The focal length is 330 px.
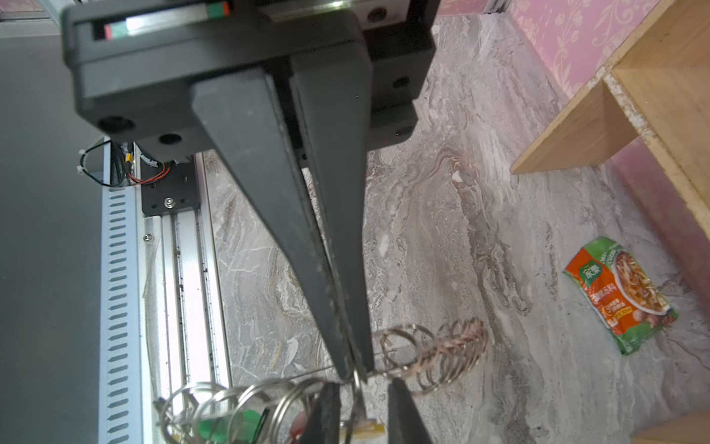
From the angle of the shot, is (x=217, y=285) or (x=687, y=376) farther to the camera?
(x=687, y=376)

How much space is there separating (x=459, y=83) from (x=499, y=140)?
0.140 m

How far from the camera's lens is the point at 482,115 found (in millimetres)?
623

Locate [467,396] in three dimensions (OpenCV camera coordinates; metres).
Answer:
(0.140, 0.202, 0.419)

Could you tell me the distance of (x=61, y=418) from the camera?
35.5 centimetres

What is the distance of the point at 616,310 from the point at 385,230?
1.158 ft

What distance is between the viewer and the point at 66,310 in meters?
0.394

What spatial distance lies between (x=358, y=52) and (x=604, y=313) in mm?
562

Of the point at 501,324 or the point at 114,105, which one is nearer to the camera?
the point at 114,105

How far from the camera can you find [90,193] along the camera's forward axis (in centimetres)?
45.4

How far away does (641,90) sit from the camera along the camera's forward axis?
1.223 ft

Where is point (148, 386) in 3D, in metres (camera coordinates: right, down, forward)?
(-0.226, 0.168, 0.376)

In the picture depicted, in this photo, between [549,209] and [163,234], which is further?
[549,209]

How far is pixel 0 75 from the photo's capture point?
0.506m

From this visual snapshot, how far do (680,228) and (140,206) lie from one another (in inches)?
33.55

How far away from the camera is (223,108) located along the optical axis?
0.261 feet

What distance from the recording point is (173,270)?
0.430 metres
